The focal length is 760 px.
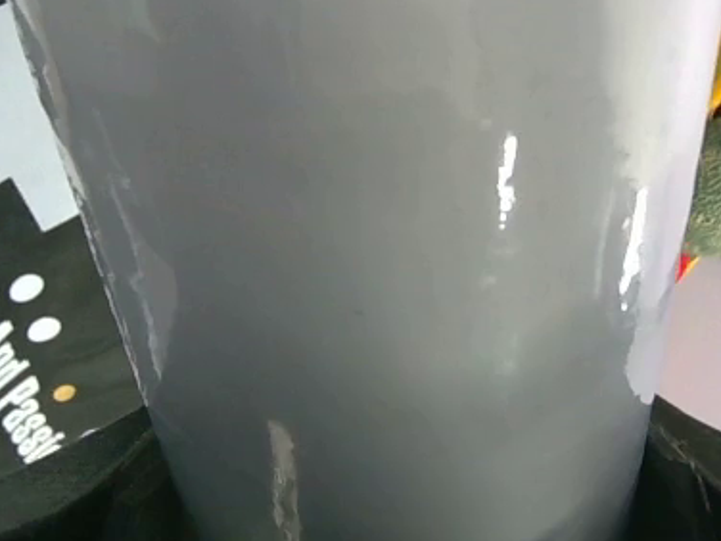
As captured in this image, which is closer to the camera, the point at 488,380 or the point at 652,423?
the point at 488,380

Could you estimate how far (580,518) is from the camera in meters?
0.083

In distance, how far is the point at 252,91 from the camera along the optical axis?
0.056 metres

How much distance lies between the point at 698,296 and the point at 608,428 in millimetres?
1015

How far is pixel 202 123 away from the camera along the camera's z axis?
0.058 metres

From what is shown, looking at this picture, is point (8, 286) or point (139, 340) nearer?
point (139, 340)

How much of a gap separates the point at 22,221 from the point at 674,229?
24.2cm

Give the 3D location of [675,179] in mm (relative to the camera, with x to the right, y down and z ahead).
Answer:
(30, -9, 70)

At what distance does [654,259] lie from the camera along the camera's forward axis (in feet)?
0.237

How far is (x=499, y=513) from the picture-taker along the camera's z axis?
77mm

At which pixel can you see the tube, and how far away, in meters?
(372,200), 0.059 meters

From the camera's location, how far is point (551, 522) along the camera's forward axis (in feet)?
0.264

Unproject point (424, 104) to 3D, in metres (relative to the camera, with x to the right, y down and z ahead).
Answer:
(0.005, -0.012, 0.055)

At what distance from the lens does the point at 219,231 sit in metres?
0.063

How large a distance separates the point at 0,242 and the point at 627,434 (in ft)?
0.784

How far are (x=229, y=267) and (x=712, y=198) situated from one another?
0.576 m

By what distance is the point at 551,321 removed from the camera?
6.7 centimetres

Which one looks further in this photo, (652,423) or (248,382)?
(652,423)
